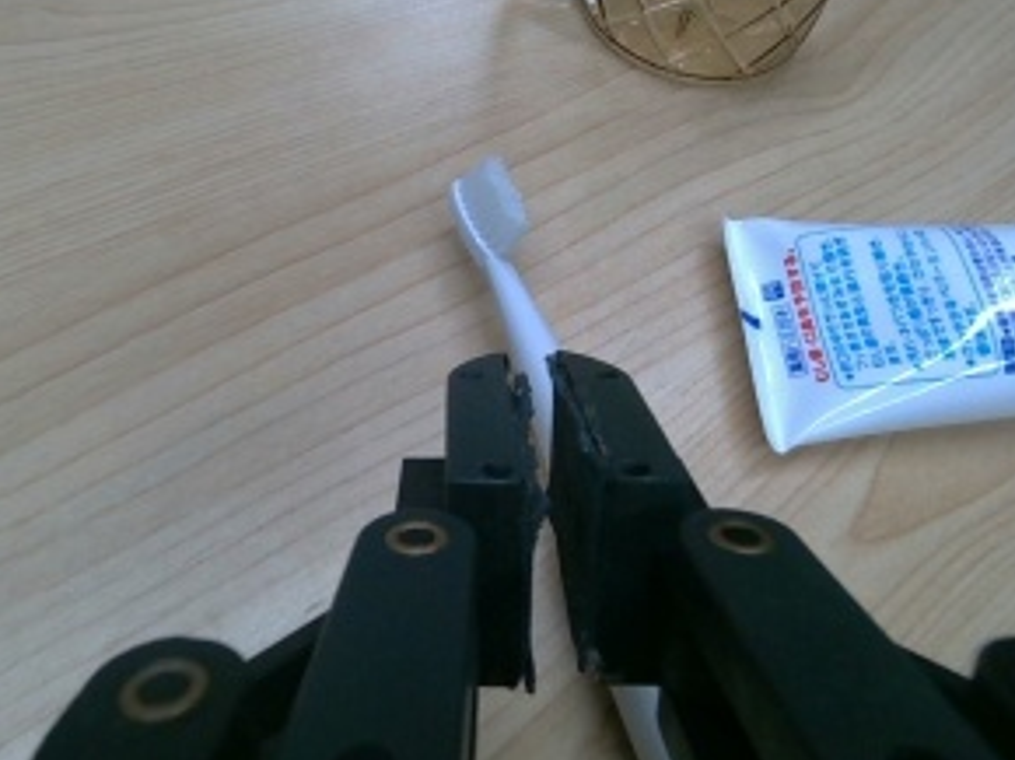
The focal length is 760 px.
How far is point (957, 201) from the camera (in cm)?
20.7
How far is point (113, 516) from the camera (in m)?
0.150
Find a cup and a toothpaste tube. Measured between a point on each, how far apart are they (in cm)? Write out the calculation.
Cup: pixel (705, 15), depth ~ 20.0 cm
Toothpaste tube: pixel (922, 327), depth ~ 16.3 cm
Offset in the image plane ~ 9.2 cm
Depth offset = 20.0 - 16.3 = 3.7 cm
Distance = sqrt(offset in the image plane**2 + depth offset**2) = sqrt(9.2**2 + 3.7**2) = 9.9 cm
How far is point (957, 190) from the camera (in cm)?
20.9
